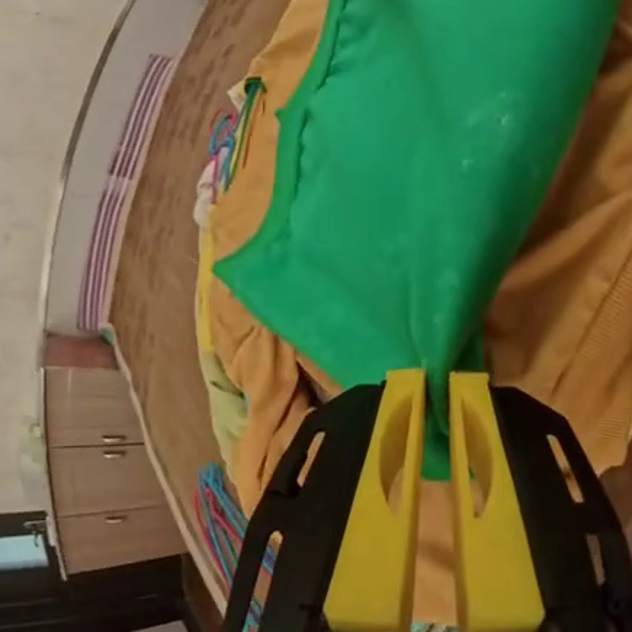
(1) How far does the surface at column 262, row 71 lie from the point of view of this shot? Report lengths in metres. Return JSON.
Solution: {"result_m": 0.548}
(2) When you look at this picture and think about how far things are from the camera, which would you say is nearer, the surface at column 134, row 528 or the surface at column 166, row 455? Return JSON.
Solution: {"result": "surface at column 166, row 455"}
(3) Is the camera closer to the surface at column 112, row 132 than to the surface at column 143, row 363? Return JSON.
Solution: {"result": false}
(4) What's the 3D distance the surface at column 262, row 71 to the surface at column 143, row 363? Report lengths in metres. Return JSON.
Solution: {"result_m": 0.910}
